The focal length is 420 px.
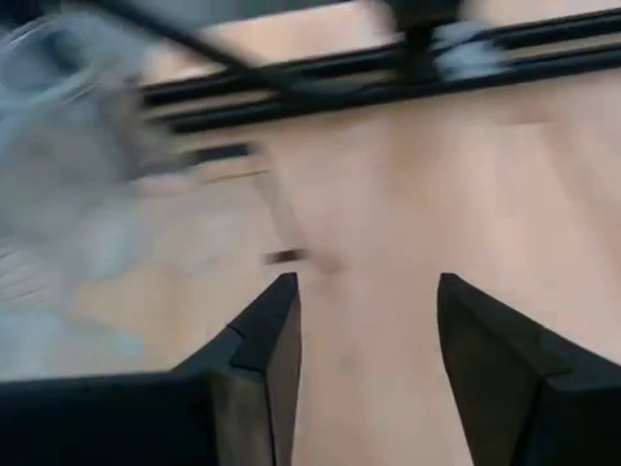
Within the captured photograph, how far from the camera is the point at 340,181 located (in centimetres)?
45.4

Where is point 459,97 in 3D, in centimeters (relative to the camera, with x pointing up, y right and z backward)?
(15.7, 17.4, -48.1)

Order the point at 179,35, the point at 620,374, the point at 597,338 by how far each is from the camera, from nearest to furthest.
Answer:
the point at 620,374, the point at 597,338, the point at 179,35

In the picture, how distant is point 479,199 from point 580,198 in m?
0.097

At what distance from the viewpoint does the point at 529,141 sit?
1.446ft

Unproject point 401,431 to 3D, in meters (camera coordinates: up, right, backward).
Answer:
(-0.162, 0.074, -0.340)

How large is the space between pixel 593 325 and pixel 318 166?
0.303m

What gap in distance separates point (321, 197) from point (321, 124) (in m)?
0.099

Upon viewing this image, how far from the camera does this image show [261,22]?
59.1 centimetres

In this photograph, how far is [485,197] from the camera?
1.379ft

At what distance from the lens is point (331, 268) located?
1.351ft

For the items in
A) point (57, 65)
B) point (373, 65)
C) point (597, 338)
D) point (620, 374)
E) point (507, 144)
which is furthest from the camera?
point (373, 65)

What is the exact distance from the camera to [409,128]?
1.550ft

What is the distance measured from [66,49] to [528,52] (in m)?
0.494

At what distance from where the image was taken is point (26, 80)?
156 mm

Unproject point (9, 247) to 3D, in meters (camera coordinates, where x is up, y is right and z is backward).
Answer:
(-0.008, -0.155, -0.223)

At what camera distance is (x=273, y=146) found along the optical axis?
48.8 cm

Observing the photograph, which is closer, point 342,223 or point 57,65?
point 57,65

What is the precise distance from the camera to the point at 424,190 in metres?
0.434

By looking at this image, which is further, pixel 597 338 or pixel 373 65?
pixel 373 65

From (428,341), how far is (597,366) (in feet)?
1.037

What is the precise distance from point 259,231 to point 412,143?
19.3 centimetres

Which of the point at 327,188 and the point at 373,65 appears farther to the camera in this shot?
the point at 373,65
